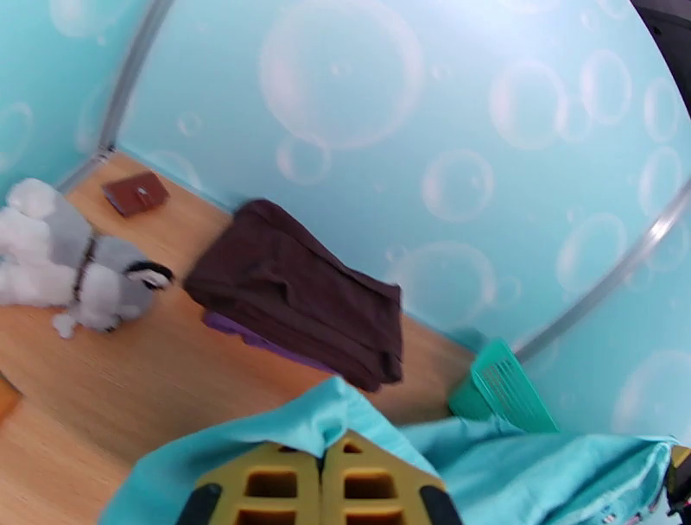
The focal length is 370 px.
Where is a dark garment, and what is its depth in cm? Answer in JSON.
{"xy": [267, 275], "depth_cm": 51.6}
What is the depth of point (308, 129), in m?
0.624
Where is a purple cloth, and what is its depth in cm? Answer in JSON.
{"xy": [214, 319], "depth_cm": 48.4}
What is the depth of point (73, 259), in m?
0.325
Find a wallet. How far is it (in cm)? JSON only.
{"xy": [137, 193], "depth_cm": 54.1}
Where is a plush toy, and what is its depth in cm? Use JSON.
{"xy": [59, 263], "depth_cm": 31.1}
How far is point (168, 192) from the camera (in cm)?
61.9
